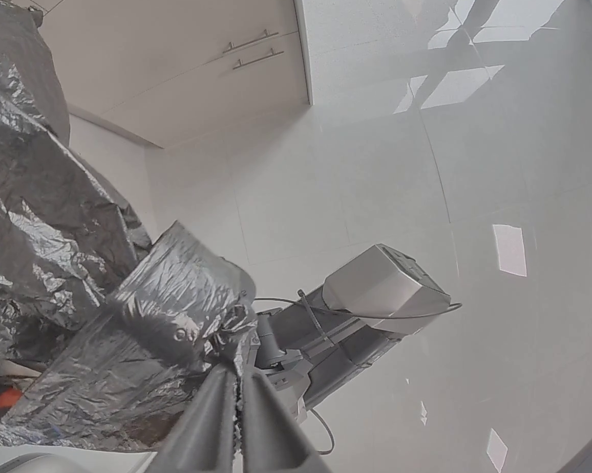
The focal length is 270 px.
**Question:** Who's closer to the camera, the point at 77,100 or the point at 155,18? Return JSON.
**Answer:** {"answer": "point at 155,18"}

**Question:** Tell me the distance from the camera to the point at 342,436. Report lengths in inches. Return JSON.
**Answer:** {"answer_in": 39.1}

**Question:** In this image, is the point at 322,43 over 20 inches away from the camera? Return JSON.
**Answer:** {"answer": true}

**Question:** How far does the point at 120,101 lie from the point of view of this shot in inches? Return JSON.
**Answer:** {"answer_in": 25.9}

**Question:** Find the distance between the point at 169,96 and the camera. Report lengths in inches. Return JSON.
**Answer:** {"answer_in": 28.6}

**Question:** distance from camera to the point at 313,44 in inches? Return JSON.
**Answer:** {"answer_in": 37.5}

